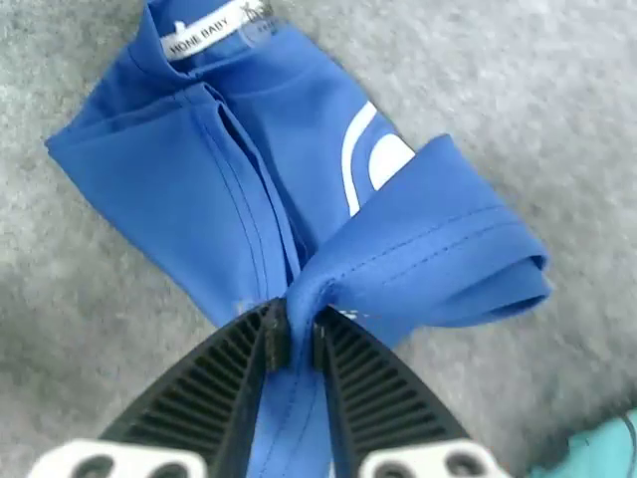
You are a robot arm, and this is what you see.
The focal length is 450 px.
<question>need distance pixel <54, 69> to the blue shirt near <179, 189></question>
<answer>about 94 mm</answer>
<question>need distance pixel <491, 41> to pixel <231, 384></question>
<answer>about 224 mm</answer>
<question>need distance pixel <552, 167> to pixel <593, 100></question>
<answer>about 42 mm</answer>
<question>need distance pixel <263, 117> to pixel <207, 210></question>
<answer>about 50 mm</answer>
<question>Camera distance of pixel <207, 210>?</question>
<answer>about 196 mm</answer>
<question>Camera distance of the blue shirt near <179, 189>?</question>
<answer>about 195 mm</answer>
